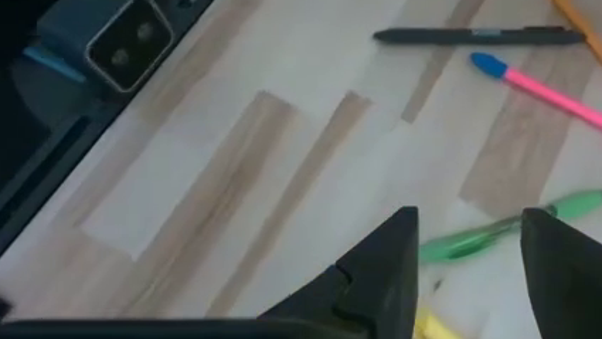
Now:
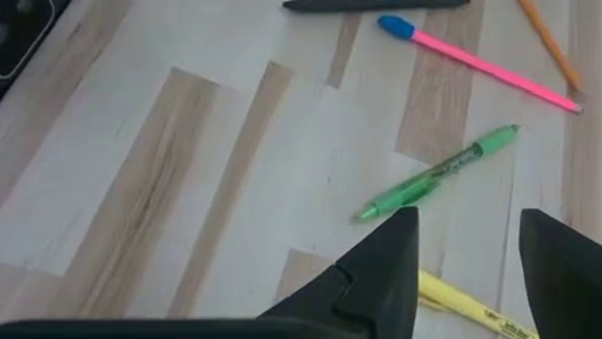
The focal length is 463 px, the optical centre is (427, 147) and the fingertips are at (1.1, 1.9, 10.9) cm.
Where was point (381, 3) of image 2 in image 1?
[477, 38]
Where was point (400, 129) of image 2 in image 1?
[469, 174]
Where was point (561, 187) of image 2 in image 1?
out of view
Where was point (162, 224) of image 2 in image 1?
[219, 234]
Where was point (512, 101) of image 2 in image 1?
out of view
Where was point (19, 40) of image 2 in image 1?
[137, 62]
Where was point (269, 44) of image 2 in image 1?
[352, 73]
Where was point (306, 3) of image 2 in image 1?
[396, 35]
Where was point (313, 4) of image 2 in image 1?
[403, 36]
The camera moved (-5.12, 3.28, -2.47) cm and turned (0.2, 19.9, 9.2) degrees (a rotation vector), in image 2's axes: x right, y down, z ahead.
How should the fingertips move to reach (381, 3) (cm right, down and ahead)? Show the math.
Match in image 1: (477, 38)
Lens distortion: small
Corrected for the turn = (477, 38) rotated by (-0.2, -19.9, -9.2) degrees = (296, 43)
Shift in x = 296 − 381 = -85 px
Pixels from centre = 296 − 427 = -131 px
Depth = (focal length × move right − pixels from centre × move ahead) / shift = (463 × (-5.12) − (-131) × (-2.47)) / (-85) = (-2370.56 − 323.57) / (-85) = -2694.13 / (-85) = 31.7 cm
Right of the camera = (x − centre x) × depth / focal length = (381 − 427) × 31.7 / 463 = -3.1 cm
Down from the camera = (y − centre y) × depth / focal length = (3 − 147) × 31.7 / 463 = -9.9 cm
From the fingertips = (right, down, depth) − fingertips = (-3.1, -9.9, 31.7) − (1.1, 1.9, 10.9) = (-4.2, -11.8, 20.8) cm
Would the fingertips close on that exact spot? no
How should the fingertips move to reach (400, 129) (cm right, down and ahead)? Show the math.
Match in image 1: (469, 174)
Lens distortion: small
Corrected for the turn = (469, 174) rotated by (-0.2, -19.9, -9.2) degrees = (310, 182)
Shift in x = 310 − 400 = -90 px
Pixels from centre = 310 − 427 = -117 px
Depth = (focal length × move right − pixels from centre × move ahead) / shift = (463 × (-5.12) − (-117) × (-2.47)) / (-90) = (-2370.56 − 288.99) / (-90) = -2659.55 / (-90) = 29.6 cm
Right of the camera = (x − centre x) × depth / focal length = (400 − 427) × 29.6 / 463 = -1.7 cm
Down from the camera = (y − centre y) × depth / focal length = (129 − 147) × 29.6 / 463 = -1.2 cm
From the fingertips = (right, down, depth) − fingertips = (-1.7, -1.2, 29.6) − (1.1, 1.9, 10.9) = (-2.8, -3.1, 18.7) cm
Would the fingertips close on that exact spot? no
